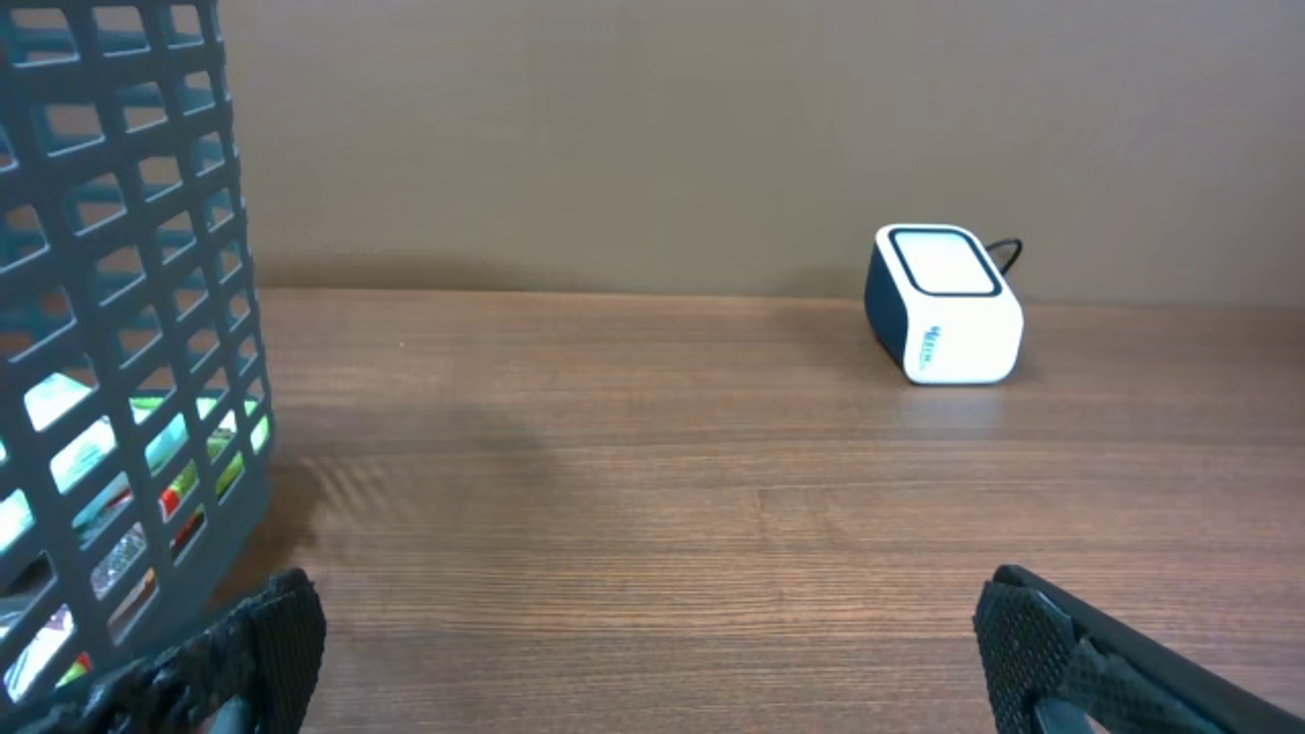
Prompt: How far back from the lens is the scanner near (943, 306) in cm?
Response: 47.8

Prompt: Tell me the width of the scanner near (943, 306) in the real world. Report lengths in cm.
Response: 11.4

